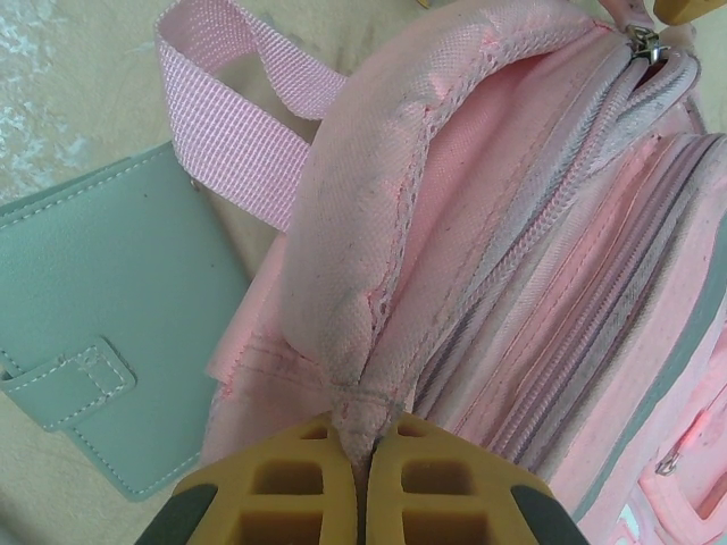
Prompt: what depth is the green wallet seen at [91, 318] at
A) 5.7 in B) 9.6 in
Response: A

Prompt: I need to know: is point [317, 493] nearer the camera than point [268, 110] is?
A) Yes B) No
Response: A

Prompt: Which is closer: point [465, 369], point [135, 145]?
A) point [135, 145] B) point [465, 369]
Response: B

